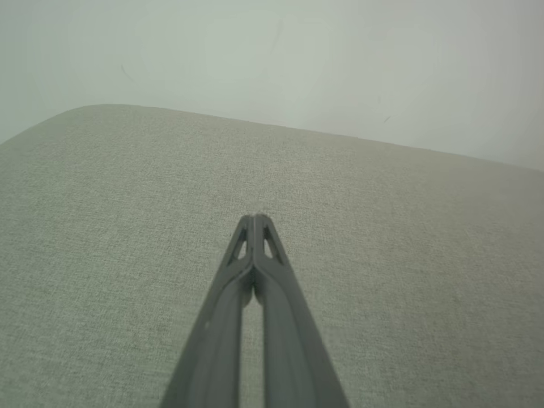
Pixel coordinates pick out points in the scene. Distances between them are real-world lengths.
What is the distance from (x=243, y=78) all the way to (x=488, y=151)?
603 millimetres

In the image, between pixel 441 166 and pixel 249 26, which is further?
pixel 249 26

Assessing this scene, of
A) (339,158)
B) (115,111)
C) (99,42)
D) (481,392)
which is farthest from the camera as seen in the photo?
(99,42)

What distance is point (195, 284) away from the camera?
0.615 feet

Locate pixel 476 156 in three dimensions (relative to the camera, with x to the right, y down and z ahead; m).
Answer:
(0.492, -0.114, 0.686)

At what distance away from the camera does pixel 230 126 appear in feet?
1.37

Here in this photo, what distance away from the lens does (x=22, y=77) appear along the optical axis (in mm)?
566

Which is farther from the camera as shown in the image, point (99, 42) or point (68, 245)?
point (99, 42)

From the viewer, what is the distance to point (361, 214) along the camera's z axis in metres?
0.27

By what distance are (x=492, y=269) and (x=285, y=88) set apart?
501 mm

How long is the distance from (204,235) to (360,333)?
0.14m

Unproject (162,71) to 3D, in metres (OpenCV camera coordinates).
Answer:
(-0.237, -0.288, 0.577)

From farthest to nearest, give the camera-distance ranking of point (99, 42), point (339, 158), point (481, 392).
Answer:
point (99, 42) → point (339, 158) → point (481, 392)

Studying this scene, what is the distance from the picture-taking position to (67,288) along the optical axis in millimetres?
168

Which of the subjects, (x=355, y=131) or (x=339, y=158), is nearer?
(x=339, y=158)

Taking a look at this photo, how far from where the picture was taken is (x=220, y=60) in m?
0.57

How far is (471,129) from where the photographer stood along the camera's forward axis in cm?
65.3

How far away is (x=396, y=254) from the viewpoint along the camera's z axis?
239 millimetres

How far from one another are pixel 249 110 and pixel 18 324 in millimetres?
570

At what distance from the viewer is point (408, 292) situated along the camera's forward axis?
0.21 metres

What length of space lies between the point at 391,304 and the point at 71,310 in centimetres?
22.1

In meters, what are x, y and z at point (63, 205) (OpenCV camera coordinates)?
(-0.184, 0.001, 0.222)

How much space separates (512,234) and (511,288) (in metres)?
0.09
